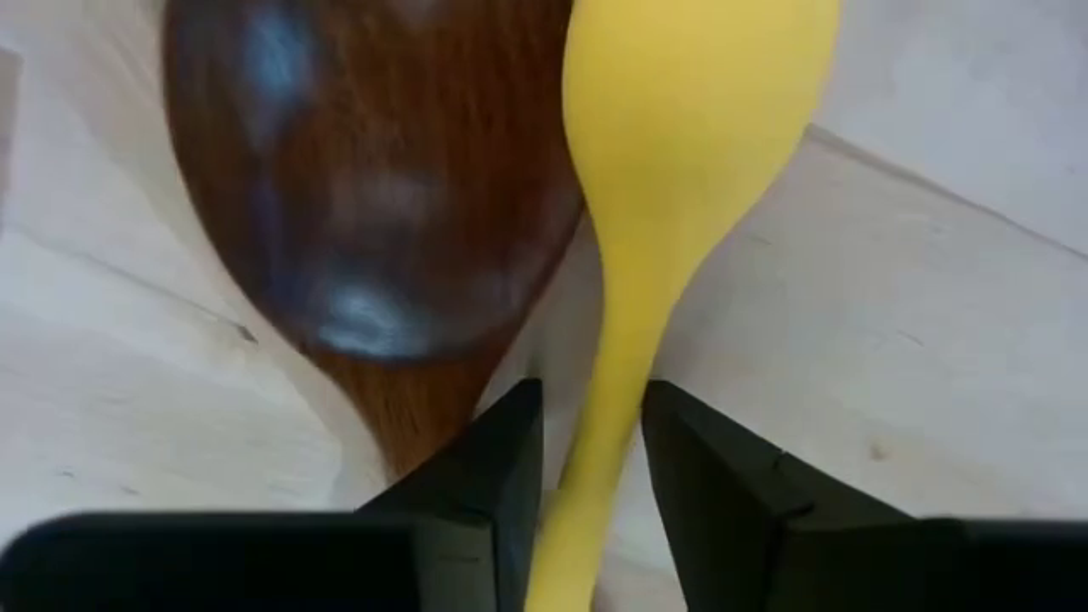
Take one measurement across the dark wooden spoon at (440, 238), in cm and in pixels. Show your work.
True size ≈ 6.4 cm
Edges: (209, 238), (570, 238)
Apparent size = 570 - 209 = 361 px
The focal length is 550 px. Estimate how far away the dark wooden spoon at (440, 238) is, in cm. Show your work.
Depth = focal length × true size / apparent size = 550 × 6.4 / 361 = 9.8 cm
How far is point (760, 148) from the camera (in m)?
0.088
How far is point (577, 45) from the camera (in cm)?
8.4
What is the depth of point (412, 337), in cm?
10.2
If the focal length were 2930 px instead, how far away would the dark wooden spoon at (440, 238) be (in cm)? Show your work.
Depth = focal length × true size / apparent size = 2930 × 6.4 / 361 = 51.9 cm
